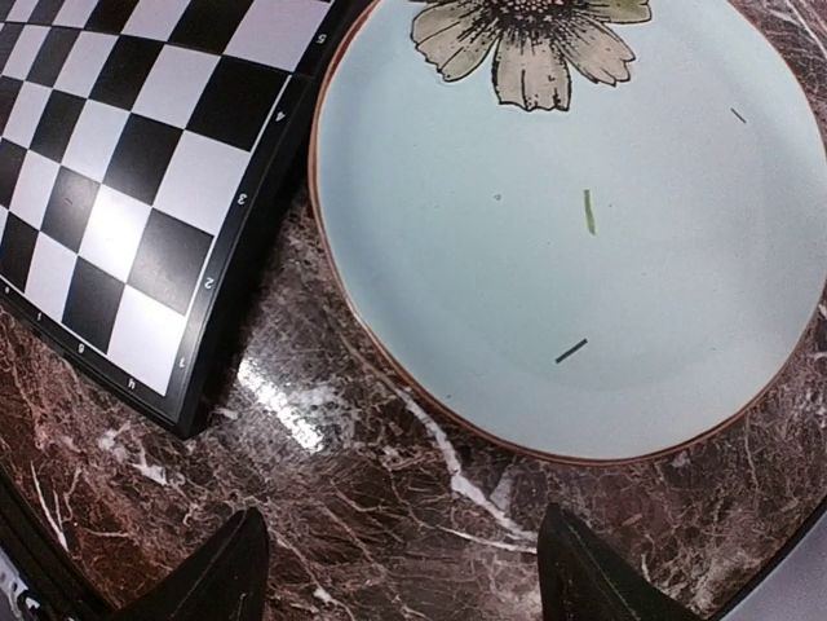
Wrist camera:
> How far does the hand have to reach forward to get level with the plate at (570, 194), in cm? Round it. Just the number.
8
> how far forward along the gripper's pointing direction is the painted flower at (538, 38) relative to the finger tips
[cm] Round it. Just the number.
10
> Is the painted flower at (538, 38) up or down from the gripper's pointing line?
up
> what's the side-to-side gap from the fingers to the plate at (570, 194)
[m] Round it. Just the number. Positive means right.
0.06
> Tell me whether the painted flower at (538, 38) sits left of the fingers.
Nope
